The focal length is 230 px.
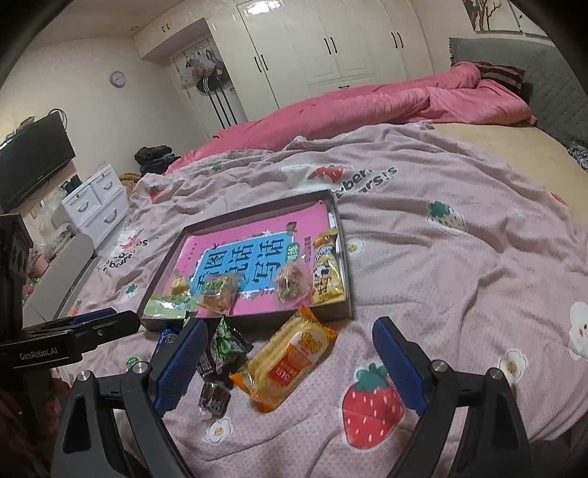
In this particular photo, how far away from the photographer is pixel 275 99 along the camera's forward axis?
2133mm

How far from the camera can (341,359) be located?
0.187 meters

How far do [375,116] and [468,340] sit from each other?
787 millimetres

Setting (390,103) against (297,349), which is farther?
(390,103)

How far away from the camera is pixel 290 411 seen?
163mm

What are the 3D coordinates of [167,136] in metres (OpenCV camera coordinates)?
(-1.582, -1.535, 2.264)

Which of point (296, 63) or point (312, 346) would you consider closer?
point (312, 346)

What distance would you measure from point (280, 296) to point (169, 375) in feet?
0.563

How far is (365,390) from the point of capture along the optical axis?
0.503 ft

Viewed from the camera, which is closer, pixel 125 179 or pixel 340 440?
pixel 340 440

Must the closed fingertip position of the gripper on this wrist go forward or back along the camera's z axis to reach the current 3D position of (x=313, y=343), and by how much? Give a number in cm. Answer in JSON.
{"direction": "forward", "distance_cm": 5.9}

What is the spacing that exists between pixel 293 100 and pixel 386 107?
195.8 cm

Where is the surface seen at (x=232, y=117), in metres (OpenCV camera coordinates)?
(-0.874, -2.065, 2.783)

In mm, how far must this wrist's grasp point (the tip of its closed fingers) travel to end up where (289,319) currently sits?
74

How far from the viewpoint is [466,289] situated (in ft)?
0.578

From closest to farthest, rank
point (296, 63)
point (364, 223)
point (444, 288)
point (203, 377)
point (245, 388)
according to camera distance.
point (245, 388)
point (444, 288)
point (203, 377)
point (364, 223)
point (296, 63)

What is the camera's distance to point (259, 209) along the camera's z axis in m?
0.401

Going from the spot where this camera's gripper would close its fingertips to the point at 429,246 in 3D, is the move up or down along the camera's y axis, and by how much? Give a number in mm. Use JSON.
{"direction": "up", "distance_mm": 50}

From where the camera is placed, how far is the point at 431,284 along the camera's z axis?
7.72 inches

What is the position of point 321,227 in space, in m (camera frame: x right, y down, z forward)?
(0.044, -0.044, 0.334)

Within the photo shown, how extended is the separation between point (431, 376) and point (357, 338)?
5.28 inches

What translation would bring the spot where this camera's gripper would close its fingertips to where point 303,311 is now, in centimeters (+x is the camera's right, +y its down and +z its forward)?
(0.9, 1.3, 7.0)

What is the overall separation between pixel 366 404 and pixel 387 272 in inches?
5.67

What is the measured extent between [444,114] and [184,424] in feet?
3.689

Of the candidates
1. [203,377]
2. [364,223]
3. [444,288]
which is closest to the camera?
[444,288]

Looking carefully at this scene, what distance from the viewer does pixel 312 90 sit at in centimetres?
203.2

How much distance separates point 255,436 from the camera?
0.152 meters
